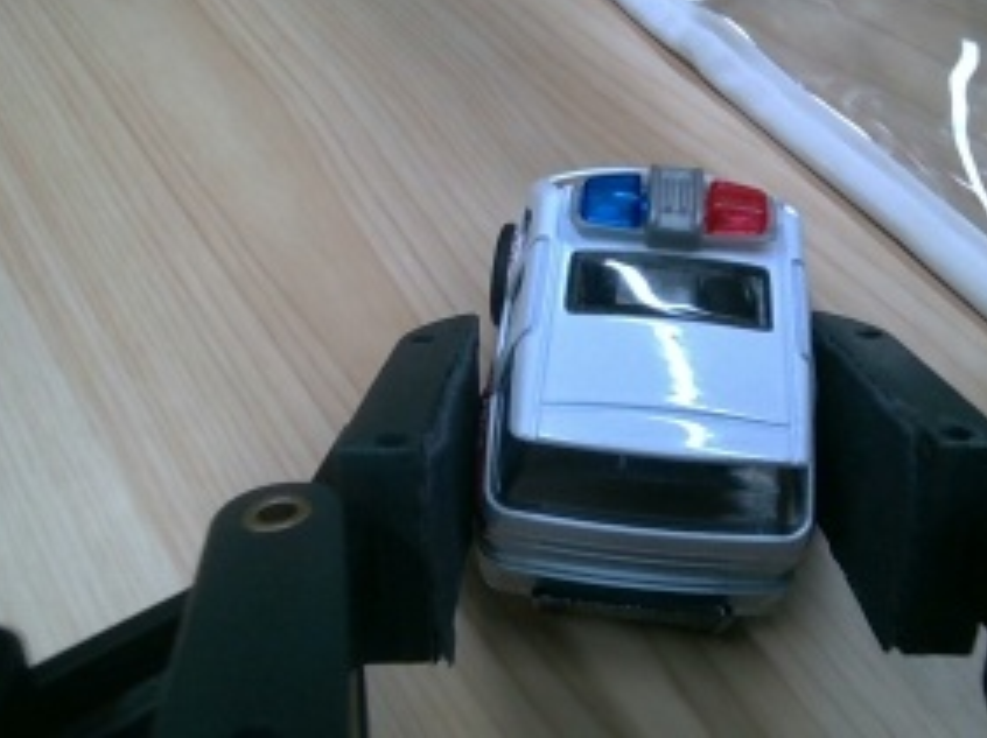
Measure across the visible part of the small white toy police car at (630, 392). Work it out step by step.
Physical size ≈ 3.3 cm
Opposite edges: (493, 385), (811, 403)
Size in the image = √((811 − 493)² + (403 − 385)²) = 319 px
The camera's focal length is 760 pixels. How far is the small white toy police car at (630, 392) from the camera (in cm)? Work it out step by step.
Distance = focal length × physical size ÷ size in the image = 760 × 3.3 ÷ 319 = 7.9 cm
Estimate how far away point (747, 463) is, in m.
0.075
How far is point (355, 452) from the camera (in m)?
0.067
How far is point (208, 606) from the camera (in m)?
0.054
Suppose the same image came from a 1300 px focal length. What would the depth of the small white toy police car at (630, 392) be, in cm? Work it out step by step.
Distance = focal length × physical size ÷ size in the image = 1300 × 3.3 ÷ 319 = 13.4 cm
